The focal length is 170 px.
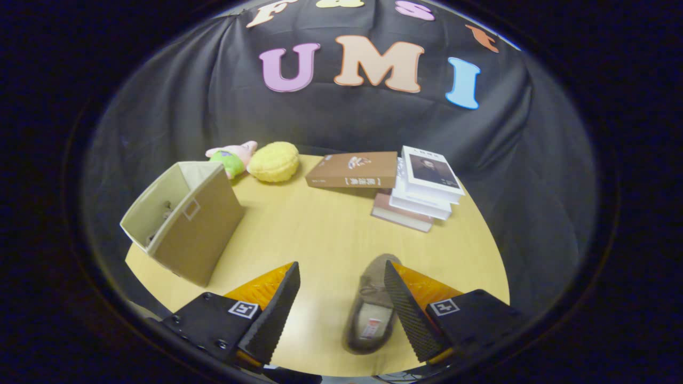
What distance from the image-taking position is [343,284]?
312 mm

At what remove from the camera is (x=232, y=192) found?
354mm

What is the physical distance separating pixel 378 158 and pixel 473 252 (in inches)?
17.15

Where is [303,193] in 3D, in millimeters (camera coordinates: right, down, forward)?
(-129, -18, 511)

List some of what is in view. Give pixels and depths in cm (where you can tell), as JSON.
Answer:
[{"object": "beige fabric storage box", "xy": [184, 222]}, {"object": "yellow plush", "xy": [274, 161], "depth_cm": 48.3}, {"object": "yellow table", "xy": [320, 229], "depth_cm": 41.7}, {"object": "pink-and-green plush toy", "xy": [233, 156], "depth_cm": 49.1}, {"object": "brown book", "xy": [353, 169], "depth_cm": 50.0}]

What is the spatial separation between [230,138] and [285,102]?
0.41 metres

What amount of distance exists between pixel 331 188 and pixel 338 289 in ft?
1.11

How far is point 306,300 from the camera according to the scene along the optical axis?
10.92 inches

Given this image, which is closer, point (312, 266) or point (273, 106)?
point (312, 266)

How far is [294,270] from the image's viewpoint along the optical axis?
127 mm

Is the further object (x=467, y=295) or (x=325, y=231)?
(x=325, y=231)

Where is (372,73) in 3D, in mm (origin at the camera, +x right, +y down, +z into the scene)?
(105, -582, 524)

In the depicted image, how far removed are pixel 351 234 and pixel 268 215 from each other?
22.8 centimetres

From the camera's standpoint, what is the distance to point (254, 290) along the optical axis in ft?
0.29

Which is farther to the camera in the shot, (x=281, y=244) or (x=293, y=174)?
(x=293, y=174)

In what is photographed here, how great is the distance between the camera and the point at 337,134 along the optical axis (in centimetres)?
76.5

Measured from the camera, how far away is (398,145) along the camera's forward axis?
2.463 ft

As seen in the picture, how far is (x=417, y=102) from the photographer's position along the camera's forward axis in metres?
0.58
